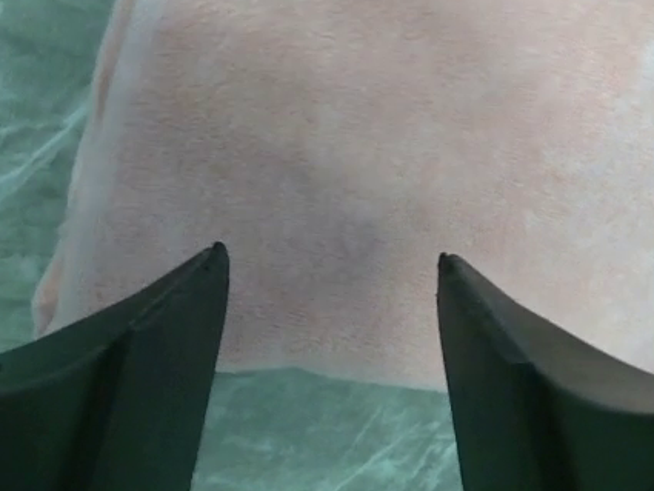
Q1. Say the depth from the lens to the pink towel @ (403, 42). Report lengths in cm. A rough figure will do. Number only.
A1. 20

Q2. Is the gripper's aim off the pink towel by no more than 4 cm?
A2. Yes

